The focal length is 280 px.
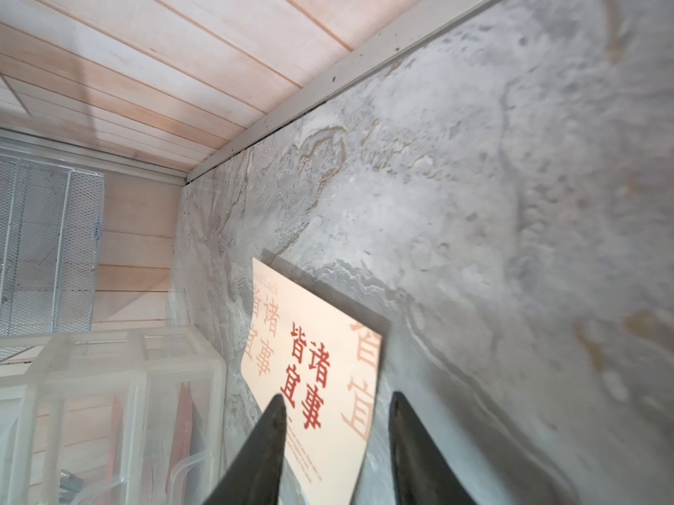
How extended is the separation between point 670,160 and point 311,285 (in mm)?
147

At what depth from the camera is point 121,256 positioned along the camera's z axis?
2.037 feet

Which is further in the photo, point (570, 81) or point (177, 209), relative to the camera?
point (177, 209)

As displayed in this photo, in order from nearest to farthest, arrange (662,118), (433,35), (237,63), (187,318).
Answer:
(662,118)
(433,35)
(237,63)
(187,318)

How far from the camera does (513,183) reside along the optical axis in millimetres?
84

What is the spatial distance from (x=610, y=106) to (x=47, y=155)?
75.6 centimetres

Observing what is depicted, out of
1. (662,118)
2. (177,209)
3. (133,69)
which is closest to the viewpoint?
(662,118)

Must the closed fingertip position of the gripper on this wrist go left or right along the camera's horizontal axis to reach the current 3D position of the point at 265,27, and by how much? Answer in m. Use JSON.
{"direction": "left", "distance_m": 0.047}

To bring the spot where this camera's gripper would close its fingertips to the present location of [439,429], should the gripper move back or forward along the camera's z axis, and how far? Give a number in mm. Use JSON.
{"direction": "back", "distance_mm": 19}

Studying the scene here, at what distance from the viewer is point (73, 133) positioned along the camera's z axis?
48.0 centimetres

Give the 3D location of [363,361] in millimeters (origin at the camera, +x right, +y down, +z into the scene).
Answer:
(12, 46, 128)

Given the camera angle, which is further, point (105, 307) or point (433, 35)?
point (105, 307)

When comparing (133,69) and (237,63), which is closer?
(237,63)

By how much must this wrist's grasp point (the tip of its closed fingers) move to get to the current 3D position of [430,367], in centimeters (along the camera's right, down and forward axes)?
(3.2, -1.1, 0.5)

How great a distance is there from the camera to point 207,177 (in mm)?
449

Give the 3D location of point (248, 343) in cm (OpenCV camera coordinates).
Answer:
(-7.5, 7.2, 24.2)

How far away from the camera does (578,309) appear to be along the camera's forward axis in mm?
69

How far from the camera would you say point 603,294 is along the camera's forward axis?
0.066 metres

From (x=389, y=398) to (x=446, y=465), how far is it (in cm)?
4.6

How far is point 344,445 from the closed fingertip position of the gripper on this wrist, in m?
0.052

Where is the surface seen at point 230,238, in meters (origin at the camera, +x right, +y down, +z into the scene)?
(-0.118, -0.015, 0.315)

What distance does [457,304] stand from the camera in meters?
0.095

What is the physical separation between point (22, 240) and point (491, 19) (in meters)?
0.749

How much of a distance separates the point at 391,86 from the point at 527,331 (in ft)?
0.354

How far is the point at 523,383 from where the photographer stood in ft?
0.254

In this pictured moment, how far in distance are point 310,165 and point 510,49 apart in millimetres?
120

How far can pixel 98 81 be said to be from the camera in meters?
0.291
